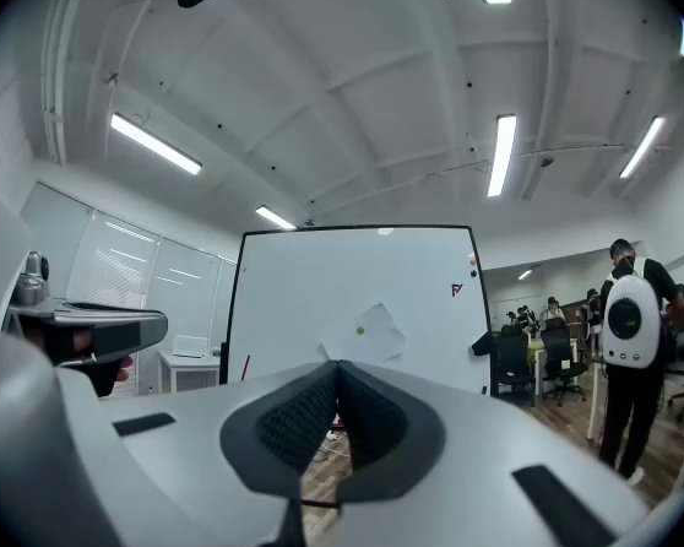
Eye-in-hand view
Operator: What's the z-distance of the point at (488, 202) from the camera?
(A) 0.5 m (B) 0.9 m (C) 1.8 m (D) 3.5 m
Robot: D
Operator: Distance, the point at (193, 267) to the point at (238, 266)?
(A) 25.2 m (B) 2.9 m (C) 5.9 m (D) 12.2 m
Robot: B
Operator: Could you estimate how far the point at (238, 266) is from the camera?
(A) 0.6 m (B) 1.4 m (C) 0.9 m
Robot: C
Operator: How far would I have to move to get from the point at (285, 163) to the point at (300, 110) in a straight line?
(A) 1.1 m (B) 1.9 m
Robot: A
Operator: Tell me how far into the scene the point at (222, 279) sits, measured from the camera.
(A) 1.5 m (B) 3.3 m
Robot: B
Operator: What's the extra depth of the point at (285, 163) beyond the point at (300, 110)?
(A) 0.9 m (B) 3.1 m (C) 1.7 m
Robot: A
